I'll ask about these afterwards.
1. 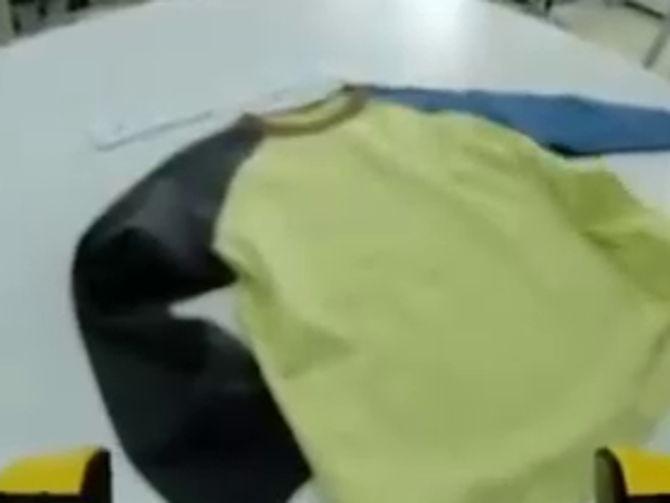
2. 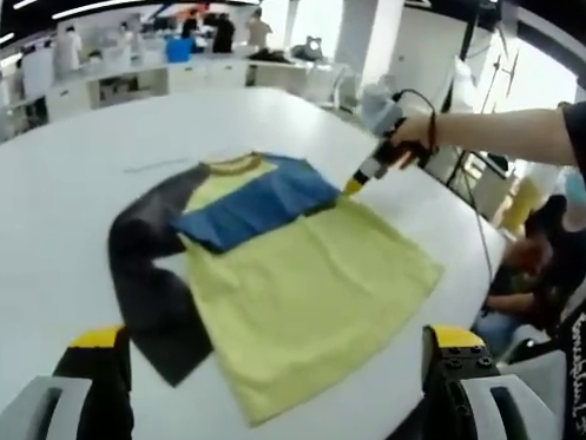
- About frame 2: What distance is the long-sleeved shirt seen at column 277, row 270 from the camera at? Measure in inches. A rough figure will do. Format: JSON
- {"value_in": 12}
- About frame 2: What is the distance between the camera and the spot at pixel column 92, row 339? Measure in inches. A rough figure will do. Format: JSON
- {"value_in": 3}
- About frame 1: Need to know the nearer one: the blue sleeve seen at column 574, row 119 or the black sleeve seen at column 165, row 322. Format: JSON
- {"value": "black sleeve"}
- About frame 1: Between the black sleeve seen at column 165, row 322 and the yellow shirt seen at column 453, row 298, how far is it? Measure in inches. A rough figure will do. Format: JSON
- {"value_in": 7}
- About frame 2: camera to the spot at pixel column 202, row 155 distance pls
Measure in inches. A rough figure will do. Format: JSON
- {"value_in": 19}
